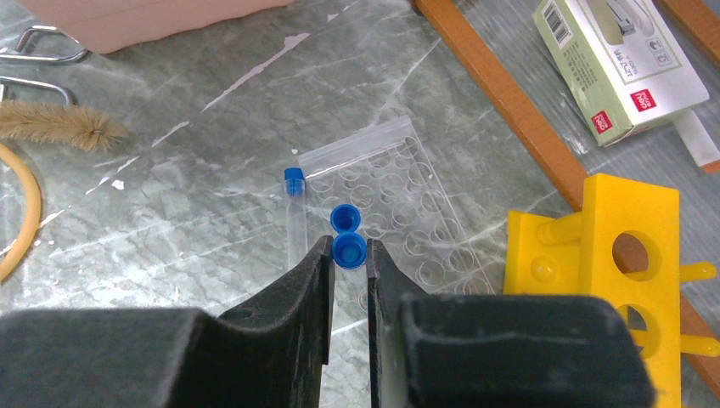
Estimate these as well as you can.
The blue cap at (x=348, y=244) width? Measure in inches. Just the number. 0.5
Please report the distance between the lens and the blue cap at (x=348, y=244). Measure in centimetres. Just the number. 13.6
